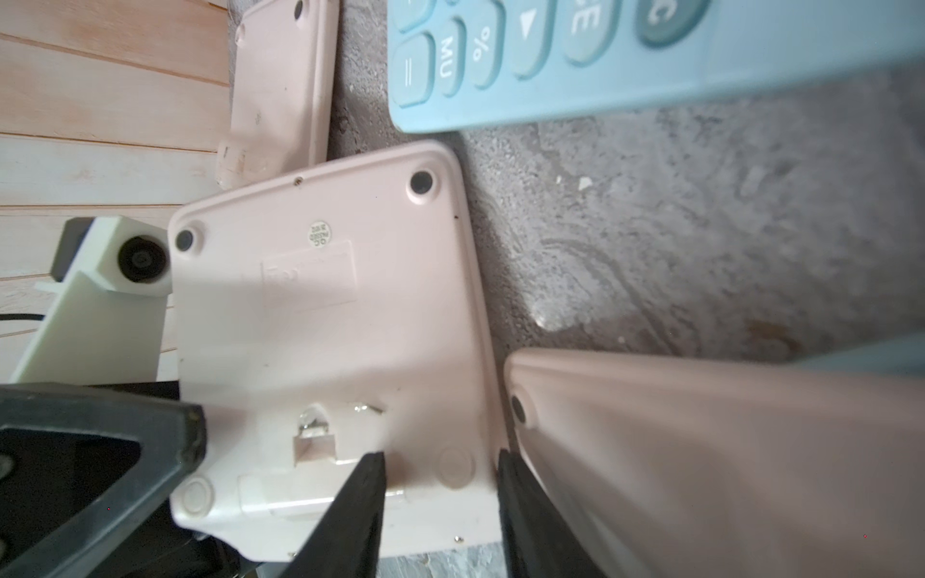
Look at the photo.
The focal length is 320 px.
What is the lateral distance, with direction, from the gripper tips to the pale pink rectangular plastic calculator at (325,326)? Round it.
Left by 4 cm
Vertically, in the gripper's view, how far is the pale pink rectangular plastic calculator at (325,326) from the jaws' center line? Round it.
Up by 3 cm
